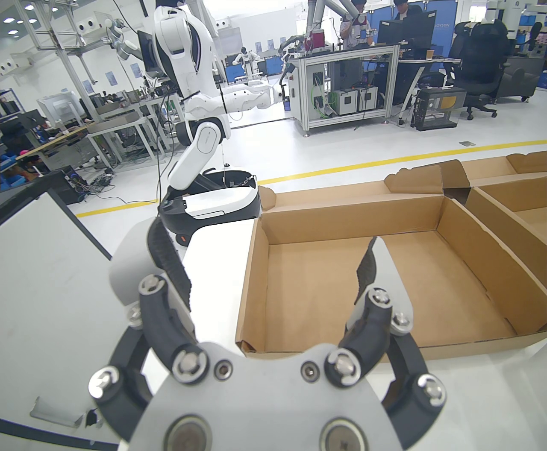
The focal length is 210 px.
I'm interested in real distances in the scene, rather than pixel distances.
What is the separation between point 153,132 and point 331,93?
2.78m

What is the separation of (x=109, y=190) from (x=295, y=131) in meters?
2.80

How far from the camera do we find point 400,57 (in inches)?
95.12

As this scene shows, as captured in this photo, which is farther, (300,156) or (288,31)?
(288,31)

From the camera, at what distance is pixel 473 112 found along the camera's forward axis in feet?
8.69

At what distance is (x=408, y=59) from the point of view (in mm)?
2361

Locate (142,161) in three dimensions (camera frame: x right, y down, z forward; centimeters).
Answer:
(-206.3, -111.0, 330.8)

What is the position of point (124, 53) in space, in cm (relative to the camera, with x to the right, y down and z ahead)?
(-178.0, -218.6, 235.2)

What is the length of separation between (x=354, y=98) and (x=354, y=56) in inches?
18.84

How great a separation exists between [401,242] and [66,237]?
662 millimetres

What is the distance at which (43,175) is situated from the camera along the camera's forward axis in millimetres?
2419

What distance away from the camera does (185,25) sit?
0.80 metres

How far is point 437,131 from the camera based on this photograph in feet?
7.70

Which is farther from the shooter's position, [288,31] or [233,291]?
[288,31]

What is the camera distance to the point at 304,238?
0.38 m

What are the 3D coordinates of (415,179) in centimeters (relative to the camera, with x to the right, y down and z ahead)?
(29.9, -9.8, 40.0)

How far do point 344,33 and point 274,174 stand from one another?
2.24m

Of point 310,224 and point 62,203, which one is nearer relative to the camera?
point 310,224

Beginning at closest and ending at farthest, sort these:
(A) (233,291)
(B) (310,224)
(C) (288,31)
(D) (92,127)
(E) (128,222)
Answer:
(A) (233,291)
(B) (310,224)
(E) (128,222)
(D) (92,127)
(C) (288,31)

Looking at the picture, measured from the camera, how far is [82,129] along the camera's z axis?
287.4 centimetres

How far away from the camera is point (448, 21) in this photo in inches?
92.17

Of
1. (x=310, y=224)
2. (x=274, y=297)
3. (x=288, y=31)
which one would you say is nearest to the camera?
(x=274, y=297)

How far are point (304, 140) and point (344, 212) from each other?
269.9cm
